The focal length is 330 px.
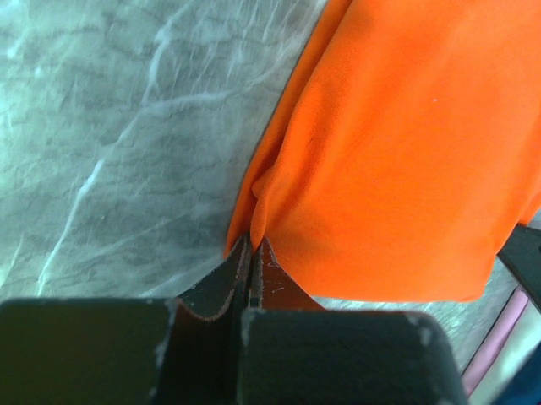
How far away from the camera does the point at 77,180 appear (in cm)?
10.7

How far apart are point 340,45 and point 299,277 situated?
0.11 meters

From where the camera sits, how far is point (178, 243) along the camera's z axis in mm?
137

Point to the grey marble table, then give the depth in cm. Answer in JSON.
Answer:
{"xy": [118, 135], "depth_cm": 10.7}

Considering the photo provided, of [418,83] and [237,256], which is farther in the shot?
[418,83]

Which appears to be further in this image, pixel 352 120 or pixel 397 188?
pixel 397 188

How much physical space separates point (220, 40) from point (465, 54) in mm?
117

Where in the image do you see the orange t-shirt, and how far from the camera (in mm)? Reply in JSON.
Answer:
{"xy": [406, 152], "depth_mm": 164}

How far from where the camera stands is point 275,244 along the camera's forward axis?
0.507ft

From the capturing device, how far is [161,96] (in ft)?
0.35

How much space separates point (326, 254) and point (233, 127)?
0.08 meters

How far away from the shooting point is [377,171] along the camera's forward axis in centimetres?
16.1

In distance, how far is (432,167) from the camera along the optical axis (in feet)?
0.57

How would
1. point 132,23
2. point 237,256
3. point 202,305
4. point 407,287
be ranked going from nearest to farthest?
point 202,305 → point 132,23 → point 237,256 → point 407,287

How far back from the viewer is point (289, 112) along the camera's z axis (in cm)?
13.2

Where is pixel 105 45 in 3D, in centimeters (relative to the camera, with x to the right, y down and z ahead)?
(-4.7, -4.6, 9.4)

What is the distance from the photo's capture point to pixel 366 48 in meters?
0.13

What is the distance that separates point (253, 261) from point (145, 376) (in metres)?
0.09

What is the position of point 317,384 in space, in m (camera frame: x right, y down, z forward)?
(0.004, 0.016, 0.029)
